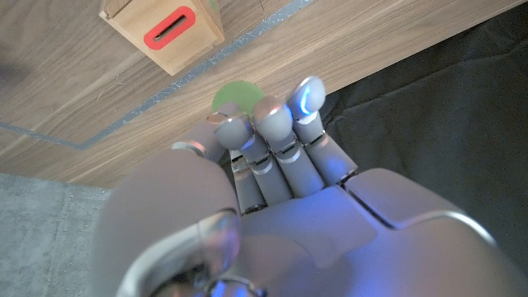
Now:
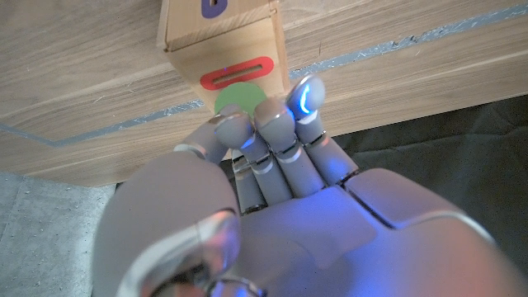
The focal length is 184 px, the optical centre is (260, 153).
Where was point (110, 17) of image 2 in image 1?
[85, 18]
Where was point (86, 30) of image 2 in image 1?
[72, 34]
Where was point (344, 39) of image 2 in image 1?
out of view
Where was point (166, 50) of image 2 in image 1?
[107, 18]
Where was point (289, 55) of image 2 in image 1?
[237, 18]
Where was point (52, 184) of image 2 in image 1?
[89, 189]
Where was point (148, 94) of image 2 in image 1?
[134, 84]
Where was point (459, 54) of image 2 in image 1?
out of view
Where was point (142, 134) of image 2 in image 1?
[143, 126]
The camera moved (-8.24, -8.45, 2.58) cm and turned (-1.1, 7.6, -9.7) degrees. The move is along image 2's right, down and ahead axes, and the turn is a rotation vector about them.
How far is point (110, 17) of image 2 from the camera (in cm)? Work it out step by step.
Match in image 1: (85, 18)
Lens distortion: small, but non-square pixels can throw off triangulation
Estimated depth ≈ 18.9 cm
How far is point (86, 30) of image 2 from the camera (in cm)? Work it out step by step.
Match in image 1: (72, 34)
Lens distortion: small, but non-square pixels can throw off triangulation
Estimated depth ≈ 19.5 cm
